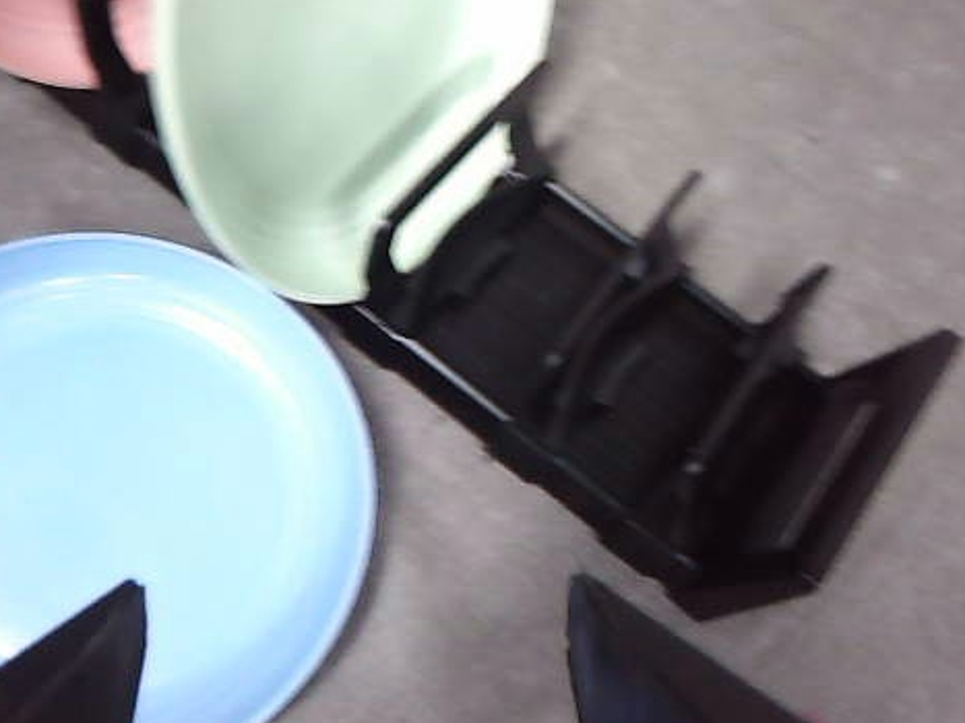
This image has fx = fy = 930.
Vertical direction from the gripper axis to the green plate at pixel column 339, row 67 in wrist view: up
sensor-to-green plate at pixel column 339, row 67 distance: 35 cm
